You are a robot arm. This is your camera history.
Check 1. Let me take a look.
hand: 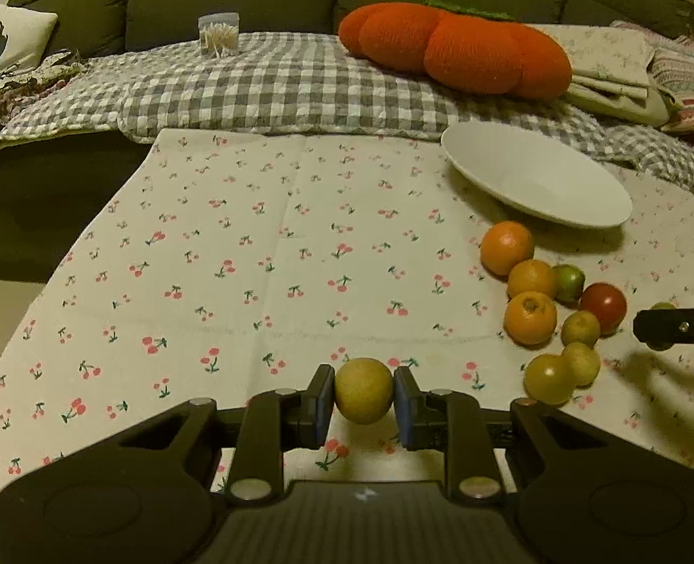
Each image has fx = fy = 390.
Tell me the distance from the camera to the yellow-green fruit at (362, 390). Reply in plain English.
Around 13.2cm.

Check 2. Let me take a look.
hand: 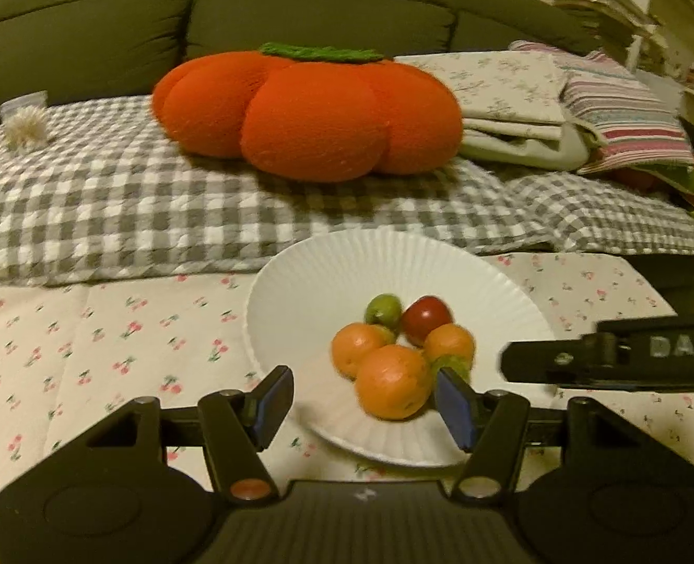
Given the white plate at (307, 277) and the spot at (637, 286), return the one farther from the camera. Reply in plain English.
The spot at (637, 286) is farther.

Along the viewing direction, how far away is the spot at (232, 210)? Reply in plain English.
Approximately 31.9cm.

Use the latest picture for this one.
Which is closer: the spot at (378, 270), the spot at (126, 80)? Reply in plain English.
Pretty sure it's the spot at (378, 270).

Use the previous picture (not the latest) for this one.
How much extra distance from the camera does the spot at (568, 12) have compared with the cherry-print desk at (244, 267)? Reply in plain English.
The spot at (568, 12) is farther by 44.8cm.

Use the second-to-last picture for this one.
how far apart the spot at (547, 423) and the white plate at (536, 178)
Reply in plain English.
About 38.2cm, straight-line.

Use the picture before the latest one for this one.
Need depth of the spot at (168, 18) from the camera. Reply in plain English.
The spot at (168, 18) sits about 74.8cm away.

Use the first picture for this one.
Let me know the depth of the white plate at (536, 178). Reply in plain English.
39.2cm.

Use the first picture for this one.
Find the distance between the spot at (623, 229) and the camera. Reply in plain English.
Roughly 34.5cm from the viewpoint.

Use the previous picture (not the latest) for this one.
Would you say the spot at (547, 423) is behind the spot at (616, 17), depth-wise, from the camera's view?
No.

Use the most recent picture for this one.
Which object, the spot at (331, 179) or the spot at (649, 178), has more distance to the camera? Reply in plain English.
The spot at (649, 178), I'd say.

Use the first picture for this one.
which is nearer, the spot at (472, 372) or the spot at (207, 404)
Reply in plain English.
the spot at (207, 404)

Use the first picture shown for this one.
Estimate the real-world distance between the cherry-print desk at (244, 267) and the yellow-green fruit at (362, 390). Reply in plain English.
Just about 16.5cm.

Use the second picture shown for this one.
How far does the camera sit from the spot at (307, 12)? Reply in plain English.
Maybe 66.1cm.

